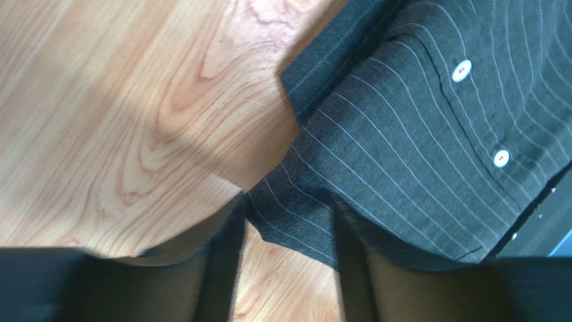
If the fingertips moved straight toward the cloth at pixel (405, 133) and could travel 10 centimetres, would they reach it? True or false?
true
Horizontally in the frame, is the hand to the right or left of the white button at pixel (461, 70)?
left
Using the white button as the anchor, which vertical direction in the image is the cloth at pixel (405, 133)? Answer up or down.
down
